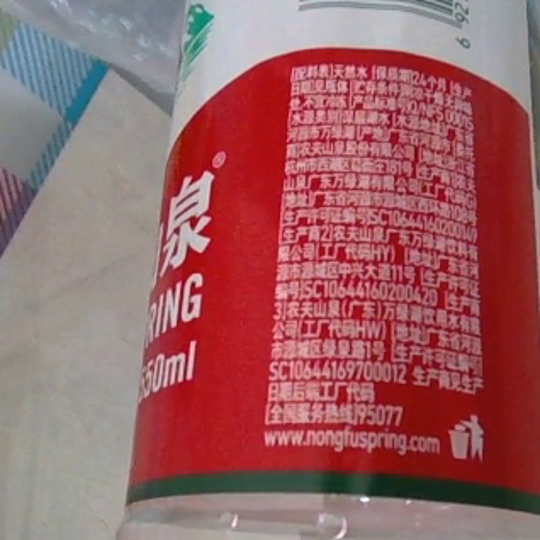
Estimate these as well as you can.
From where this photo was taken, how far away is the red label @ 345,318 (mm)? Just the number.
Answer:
70
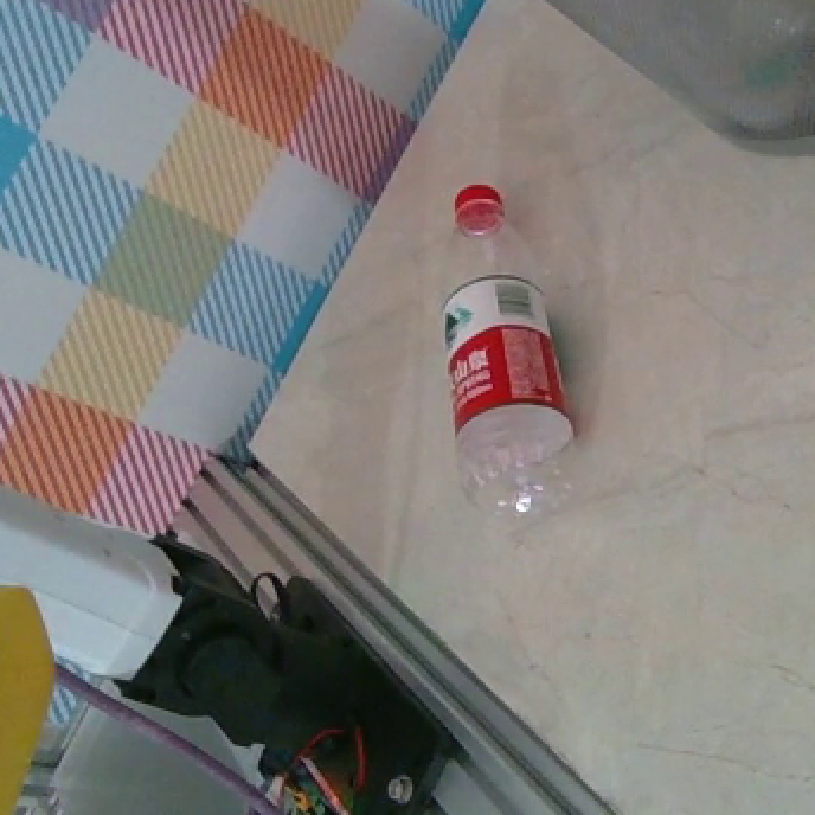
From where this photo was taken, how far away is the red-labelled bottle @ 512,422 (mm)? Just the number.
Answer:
481
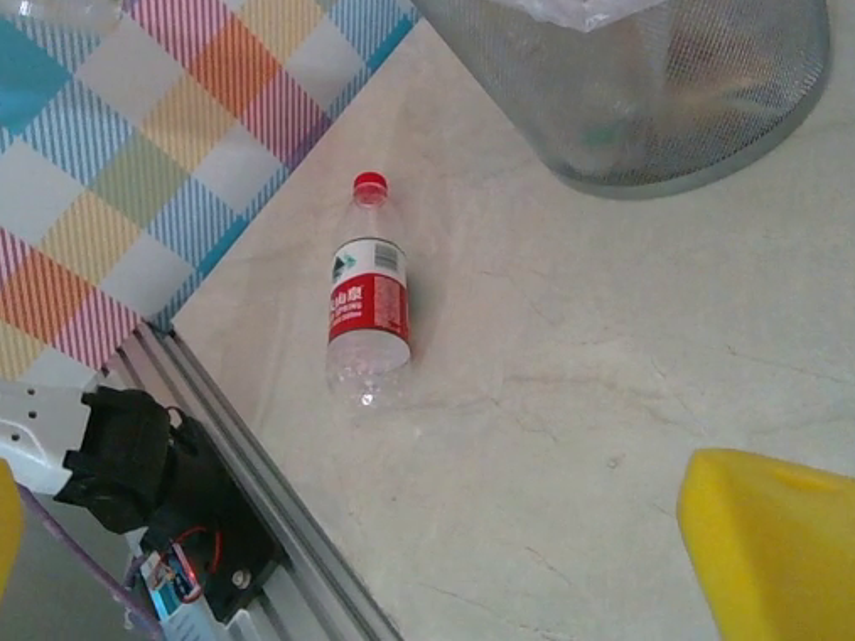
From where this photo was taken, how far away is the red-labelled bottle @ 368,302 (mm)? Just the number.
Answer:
504
